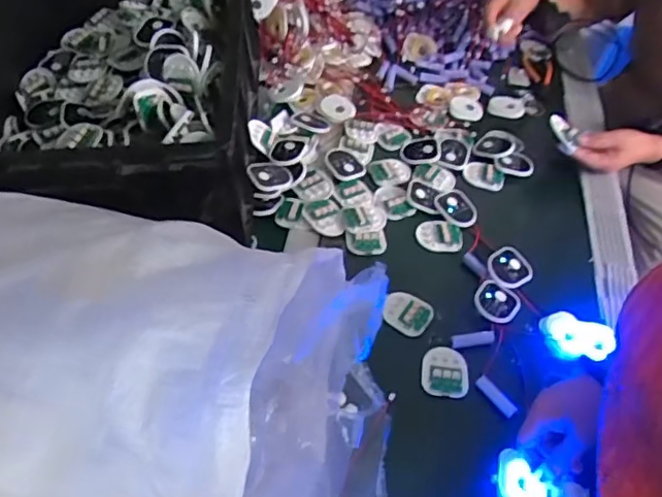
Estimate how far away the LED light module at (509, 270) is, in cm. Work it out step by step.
Edges: (494, 251), (521, 286)
True size ≈ 5.6 cm
Size in the image = √((521 - 494)² + (286 - 251)²) = 44 px
Focal length ≈ 580 px
Depth = focal length × true size / size in the image = 580 × 5.6 / 44 = 73.8 cm
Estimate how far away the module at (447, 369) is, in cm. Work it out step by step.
Edges: (444, 346), (444, 397)
True size ≈ 5.6 cm
Size in the image = 397 - 346 = 51 px
Depth = focal length × true size / size in the image = 580 × 5.6 / 51 = 63.7 cm
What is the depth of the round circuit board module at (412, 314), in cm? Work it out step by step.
Edges: (385, 302), (429, 325)
True size ≈ 5.9 cm
Size in the image = √((429 - 385)² + (325 - 302)²) = 50 px
Depth = focal length × true size / size in the image = 580 × 5.9 / 50 = 68.4 cm
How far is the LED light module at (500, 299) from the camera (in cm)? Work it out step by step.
Edges: (475, 292), (517, 314)
True size ≈ 5.7 cm
Size in the image = √((517 - 475)² + (314 - 292)²) = 47 px
Depth = focal length × true size / size in the image = 580 × 5.7 / 47 = 70.3 cm
